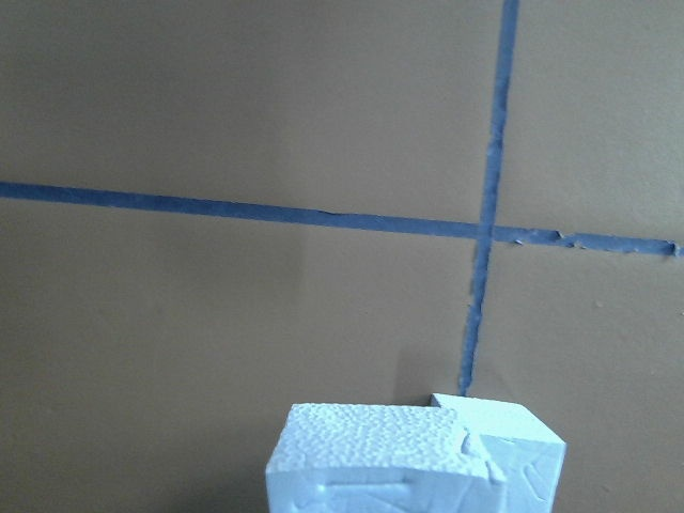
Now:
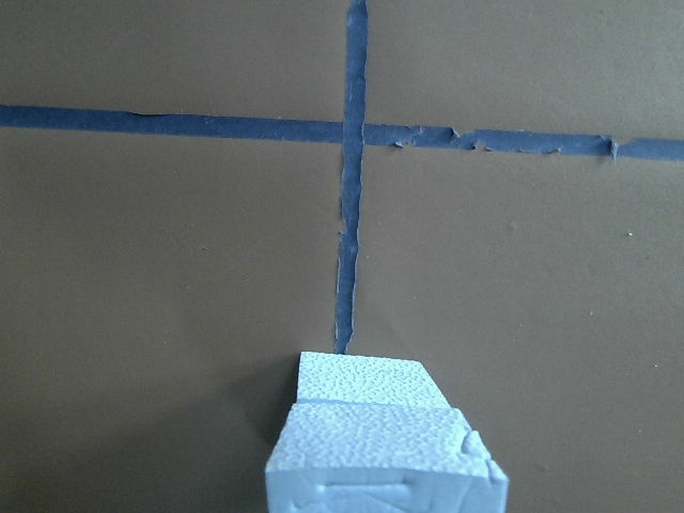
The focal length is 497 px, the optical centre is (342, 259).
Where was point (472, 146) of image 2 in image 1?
[572, 245]
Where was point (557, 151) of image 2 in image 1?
[634, 251]
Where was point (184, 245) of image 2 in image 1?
[353, 309]
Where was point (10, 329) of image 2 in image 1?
[218, 367]
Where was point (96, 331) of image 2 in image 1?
[283, 371]
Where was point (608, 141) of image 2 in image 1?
[672, 245]
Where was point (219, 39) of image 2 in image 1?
[392, 159]
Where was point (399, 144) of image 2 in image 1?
[518, 241]
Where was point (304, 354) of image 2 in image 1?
[434, 395]
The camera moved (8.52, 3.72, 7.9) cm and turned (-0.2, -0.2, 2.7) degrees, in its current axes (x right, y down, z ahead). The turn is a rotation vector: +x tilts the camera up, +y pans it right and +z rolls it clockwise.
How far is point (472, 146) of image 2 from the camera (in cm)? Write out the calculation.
Match in image 1: (572, 245)
Lens distortion: small
Corrected for the turn = (572, 245) rotated by (0.2, 0.2, -2.7) degrees = (573, 232)
Shift in x = 573 - 472 = 101 px
Pixels from centre = 573 - 342 = 231 px
Depth = (focal length * move right - pixels from centre * move ahead) / shift = (497 * 8.52 - 231 * 7.9) / 101 = (4234.44 - 1824.9) / 101 = 2409.54 / 101 = 23.9 cm
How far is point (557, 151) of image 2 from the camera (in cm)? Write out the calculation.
Match in image 1: (634, 251)
Lens distortion: small
Corrected for the turn = (634, 251) rotated by (0.2, 0.2, -2.7) degrees = (636, 235)
Shift in y = 235 - 151 = 84 px
Pixels from centre = 235 - 259 = -24 px
Depth = (focal length * move down - pixels from centre * move ahead) / shift = (497 * 3.72 - (-24) * 7.9) / 84 = (1848.84 - (-189.6)) / 84 = 2038.44 / 84 = 24.3 cm
